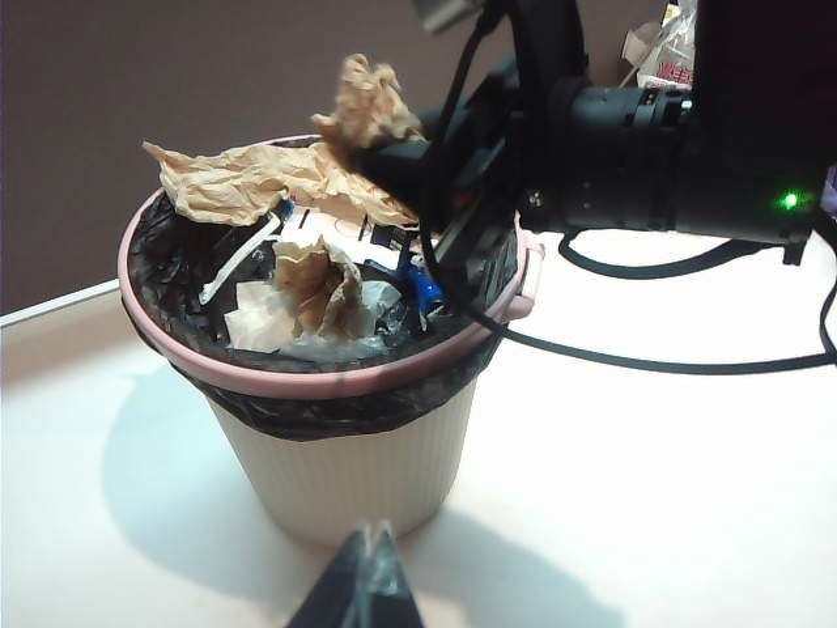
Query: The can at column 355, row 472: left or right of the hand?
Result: left
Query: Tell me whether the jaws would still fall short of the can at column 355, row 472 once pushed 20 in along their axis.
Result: no
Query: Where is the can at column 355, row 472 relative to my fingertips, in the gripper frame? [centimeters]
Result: left: 4.2 / down: 20.1 / forward: 22.7
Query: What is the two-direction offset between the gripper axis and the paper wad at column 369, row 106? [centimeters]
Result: left: 2.2 / up: 2.9
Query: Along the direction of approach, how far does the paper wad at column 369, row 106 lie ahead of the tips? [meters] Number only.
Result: 0.230
